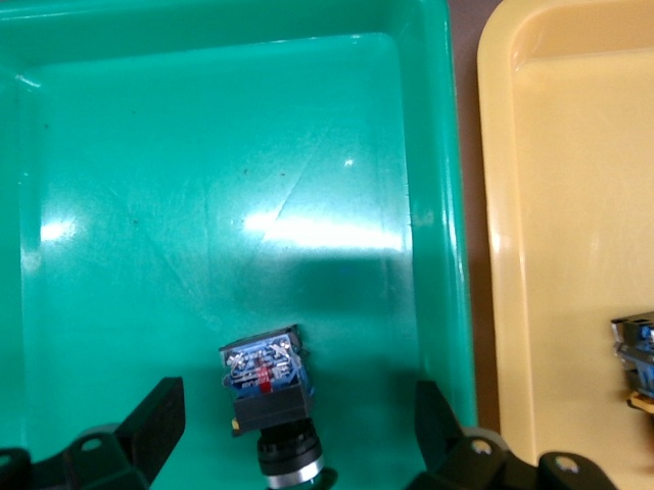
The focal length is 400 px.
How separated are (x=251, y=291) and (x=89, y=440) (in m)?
0.107

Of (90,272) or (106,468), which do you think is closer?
(106,468)

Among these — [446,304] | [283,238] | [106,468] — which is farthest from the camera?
[283,238]

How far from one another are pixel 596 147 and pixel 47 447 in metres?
0.325

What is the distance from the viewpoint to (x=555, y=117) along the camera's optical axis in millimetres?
198

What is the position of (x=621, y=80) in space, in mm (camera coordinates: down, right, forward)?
(-84, 146, 196)

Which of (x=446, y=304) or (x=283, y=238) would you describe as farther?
(x=283, y=238)

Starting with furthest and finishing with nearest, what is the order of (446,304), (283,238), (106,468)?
(283,238) → (446,304) → (106,468)

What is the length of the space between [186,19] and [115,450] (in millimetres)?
191

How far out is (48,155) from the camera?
214mm

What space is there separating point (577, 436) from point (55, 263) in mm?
284

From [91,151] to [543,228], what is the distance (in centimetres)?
24.1

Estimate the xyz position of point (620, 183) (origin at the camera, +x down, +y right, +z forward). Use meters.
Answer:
(-0.032, 0.145, 0.195)

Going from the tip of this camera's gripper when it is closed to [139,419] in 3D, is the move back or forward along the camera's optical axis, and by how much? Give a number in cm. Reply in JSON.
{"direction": "back", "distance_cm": 4.5}

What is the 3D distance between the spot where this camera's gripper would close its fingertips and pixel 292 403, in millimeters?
15

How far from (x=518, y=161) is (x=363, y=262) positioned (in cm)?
9.3

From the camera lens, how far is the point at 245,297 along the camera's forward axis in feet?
0.674

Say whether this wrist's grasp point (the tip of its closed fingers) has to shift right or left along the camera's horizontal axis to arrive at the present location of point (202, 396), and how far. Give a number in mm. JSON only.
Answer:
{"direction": "left", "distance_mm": 56}

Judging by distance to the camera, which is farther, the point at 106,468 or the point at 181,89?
the point at 181,89

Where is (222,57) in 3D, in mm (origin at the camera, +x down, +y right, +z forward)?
(-101, -57, 210)

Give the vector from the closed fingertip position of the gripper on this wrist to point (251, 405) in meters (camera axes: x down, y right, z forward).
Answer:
(0.011, -0.024, 0.012)

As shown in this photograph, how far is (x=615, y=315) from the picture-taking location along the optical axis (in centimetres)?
19.3

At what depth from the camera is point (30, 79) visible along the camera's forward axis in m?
0.216

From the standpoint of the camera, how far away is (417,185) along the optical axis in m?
0.199

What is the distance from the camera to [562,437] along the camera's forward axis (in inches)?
7.61

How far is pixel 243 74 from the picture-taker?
0.209 metres

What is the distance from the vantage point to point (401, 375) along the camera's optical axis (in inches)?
7.84
